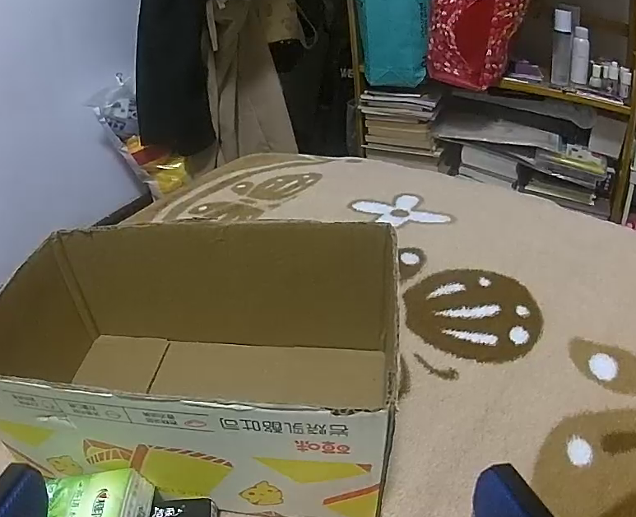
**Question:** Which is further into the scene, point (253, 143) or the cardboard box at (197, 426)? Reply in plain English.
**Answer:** Of point (253, 143) and the cardboard box at (197, 426), the one farther from the camera is point (253, 143).

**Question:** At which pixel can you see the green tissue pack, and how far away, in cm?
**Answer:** (95, 509), 22.5cm

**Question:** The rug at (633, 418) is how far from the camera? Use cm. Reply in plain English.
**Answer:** Along the camera's viewing axis, the rug at (633, 418) is 29.9cm out.

